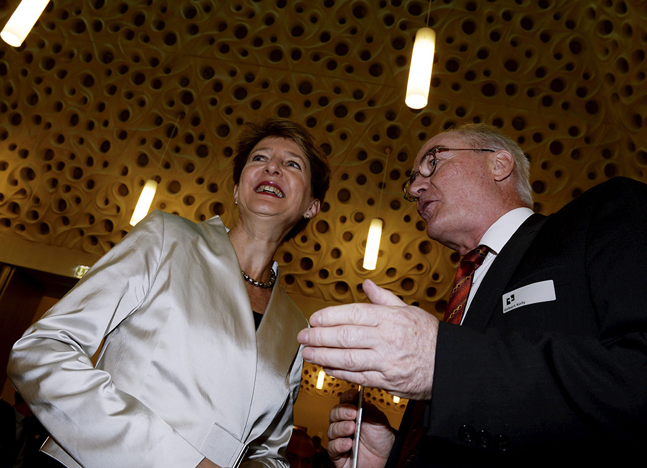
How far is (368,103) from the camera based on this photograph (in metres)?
6.12

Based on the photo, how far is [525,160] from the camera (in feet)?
7.22

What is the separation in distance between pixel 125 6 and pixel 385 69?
374 centimetres

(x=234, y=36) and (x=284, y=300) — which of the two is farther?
(x=234, y=36)

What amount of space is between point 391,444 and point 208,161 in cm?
563

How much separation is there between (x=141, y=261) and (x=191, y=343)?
1.01 ft

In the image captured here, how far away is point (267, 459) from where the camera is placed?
5.35 ft

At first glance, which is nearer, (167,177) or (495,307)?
(495,307)

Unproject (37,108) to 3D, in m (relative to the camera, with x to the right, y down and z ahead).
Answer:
(-4.14, -1.82, 6.61)

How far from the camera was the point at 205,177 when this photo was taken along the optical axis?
6582 mm

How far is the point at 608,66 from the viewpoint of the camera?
5.36 m

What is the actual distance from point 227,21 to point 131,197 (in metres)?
2.83

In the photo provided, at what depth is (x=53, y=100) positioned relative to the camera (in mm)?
6562

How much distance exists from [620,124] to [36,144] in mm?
7825

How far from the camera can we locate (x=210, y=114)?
254 inches

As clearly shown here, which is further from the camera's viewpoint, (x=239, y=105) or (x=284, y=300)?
(x=239, y=105)

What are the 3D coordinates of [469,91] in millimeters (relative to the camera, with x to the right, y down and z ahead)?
(1873, -1836, 5867)

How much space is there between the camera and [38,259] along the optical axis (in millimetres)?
7031

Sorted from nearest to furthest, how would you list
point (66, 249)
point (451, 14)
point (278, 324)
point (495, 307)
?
point (495, 307) → point (278, 324) → point (451, 14) → point (66, 249)

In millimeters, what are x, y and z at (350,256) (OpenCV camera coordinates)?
(381, 314, 6469)

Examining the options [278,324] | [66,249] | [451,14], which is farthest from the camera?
[66,249]

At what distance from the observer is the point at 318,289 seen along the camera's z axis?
6.67 meters

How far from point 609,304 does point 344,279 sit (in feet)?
18.5
